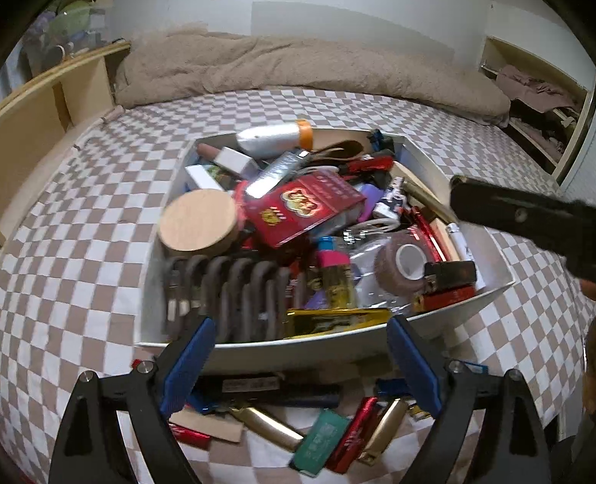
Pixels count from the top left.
[INFO] distance between the red box at pixel (x=305, y=210) and the gold lighter at pixel (x=335, y=321): 3 inches
[INFO] depth of the white container at pixel (x=263, y=353): 5 inches
[INFO] direct distance the white container at pixel (x=263, y=353)–the surface at (x=262, y=416): 4 inches
[INFO] the round wooden lid at pixel (x=198, y=224) depth from viewpoint: 7 inches
[INFO] depth at the gold lighter at pixel (x=335, y=321): 5 inches
[INFO] the surface at (x=276, y=103) vs the red box at pixel (x=305, y=210) closest: the red box at pixel (x=305, y=210)
[INFO] the surface at (x=406, y=201) camera range: 9 inches
[INFO] the surface at (x=160, y=299)/the surface at (x=318, y=182) closer to camera: the surface at (x=160, y=299)
